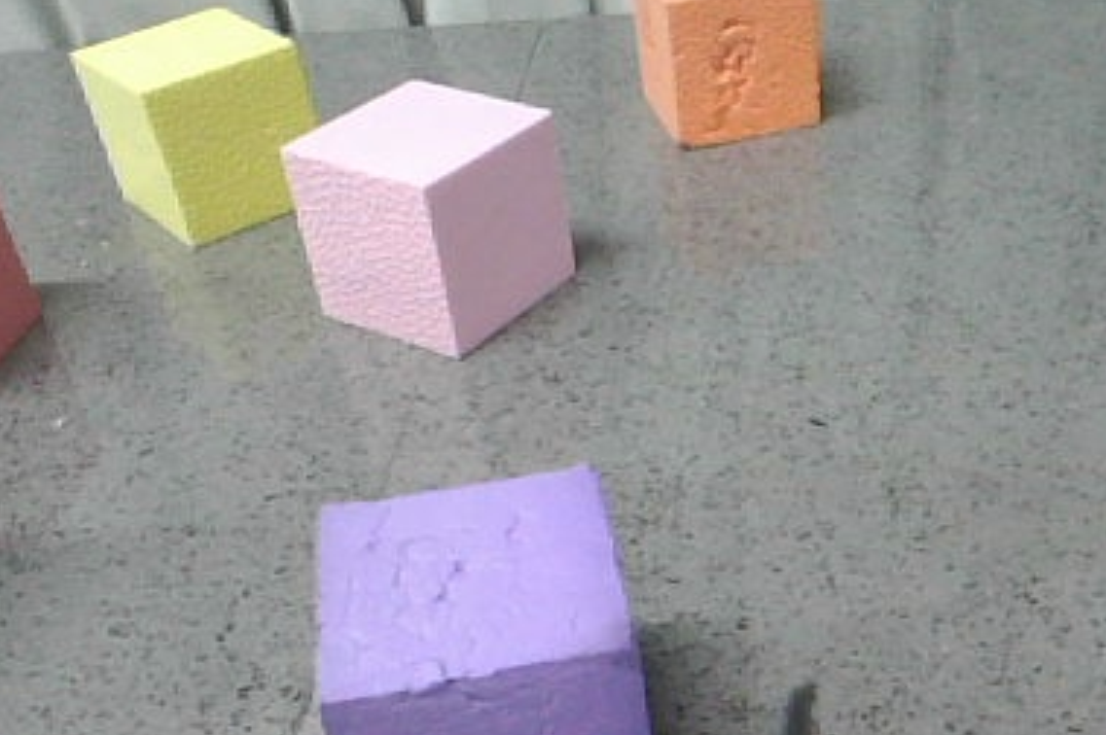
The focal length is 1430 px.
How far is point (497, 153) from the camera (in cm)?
44.4
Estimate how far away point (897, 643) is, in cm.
34.3
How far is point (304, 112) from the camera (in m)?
0.54
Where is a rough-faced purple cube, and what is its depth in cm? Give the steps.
Location: (482, 678)
Endpoints: (321, 715), (640, 659)
Size in pixels = sqrt((640 - 321)^2 + (715 - 659)^2) = 324 px
Real size ≈ 5.8 cm
Distance = focal length * real size / size in pixels = 1430 * 5.8 / 324 = 25.6 cm
